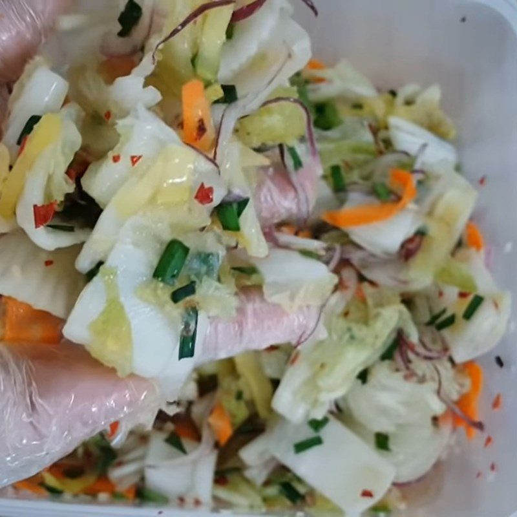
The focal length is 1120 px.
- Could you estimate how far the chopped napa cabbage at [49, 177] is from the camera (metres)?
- The distance from the camera to the chopped napa cabbage at [49, 177] is 0.266 m.
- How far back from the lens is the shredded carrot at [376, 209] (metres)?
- As far as I can tell, the shredded carrot at [376, 209] is 0.350 m from the camera.
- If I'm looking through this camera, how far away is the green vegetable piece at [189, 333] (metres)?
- From where the picture was taken, the green vegetable piece at [189, 333] is about 0.280 m away.
